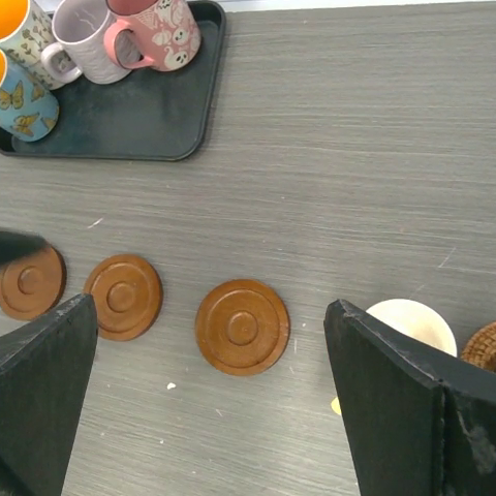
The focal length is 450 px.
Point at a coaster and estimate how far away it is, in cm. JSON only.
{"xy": [241, 326], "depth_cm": 51.0}
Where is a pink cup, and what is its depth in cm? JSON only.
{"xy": [158, 21], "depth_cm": 54.2}
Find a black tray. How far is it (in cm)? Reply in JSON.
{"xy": [134, 119], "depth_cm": 63.1}
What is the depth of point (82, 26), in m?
0.631
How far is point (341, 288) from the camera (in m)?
0.495
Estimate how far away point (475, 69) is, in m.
0.507
